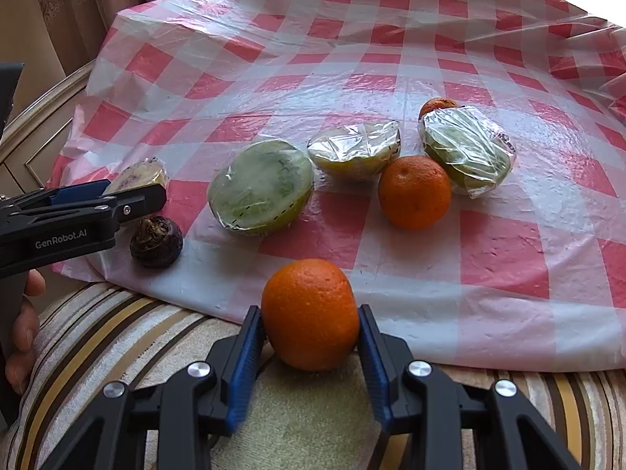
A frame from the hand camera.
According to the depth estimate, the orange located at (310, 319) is 4 inches from the camera.
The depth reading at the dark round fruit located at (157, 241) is 6 inches.
